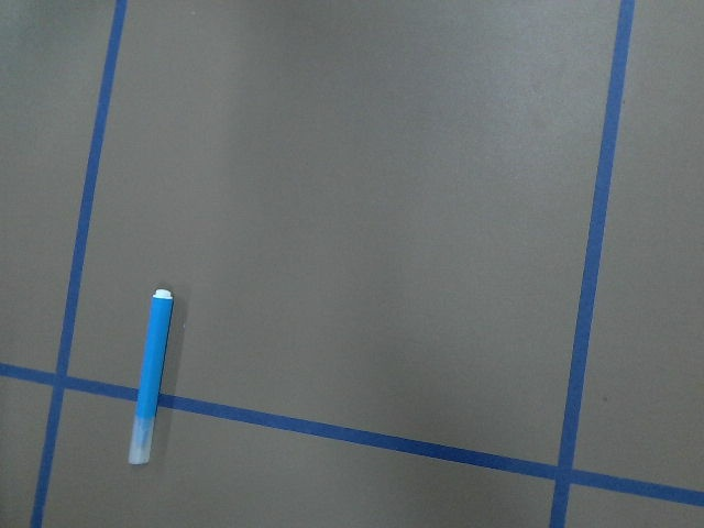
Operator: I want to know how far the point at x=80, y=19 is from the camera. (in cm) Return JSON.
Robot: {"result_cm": 43.1}
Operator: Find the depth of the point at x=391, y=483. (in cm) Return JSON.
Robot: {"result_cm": 37.4}
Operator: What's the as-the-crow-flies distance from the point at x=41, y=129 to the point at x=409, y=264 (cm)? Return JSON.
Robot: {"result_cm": 33.1}
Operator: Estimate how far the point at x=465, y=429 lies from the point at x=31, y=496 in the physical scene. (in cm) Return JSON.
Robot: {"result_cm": 35.1}
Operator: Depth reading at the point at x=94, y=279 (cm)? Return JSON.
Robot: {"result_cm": 41.4}
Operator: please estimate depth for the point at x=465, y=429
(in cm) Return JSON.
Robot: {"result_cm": 37.0}
